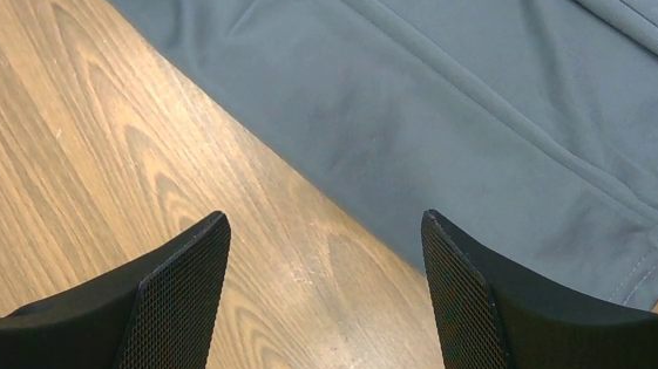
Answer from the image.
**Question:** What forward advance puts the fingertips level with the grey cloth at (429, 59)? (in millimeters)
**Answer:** Ignoring sideways offset, the grey cloth at (429, 59) is ahead of the fingertips along the tool axis by 121 mm.

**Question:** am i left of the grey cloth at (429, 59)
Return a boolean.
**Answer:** True

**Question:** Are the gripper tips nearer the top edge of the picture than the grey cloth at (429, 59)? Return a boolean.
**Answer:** False.

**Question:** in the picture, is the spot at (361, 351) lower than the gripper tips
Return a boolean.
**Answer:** True.

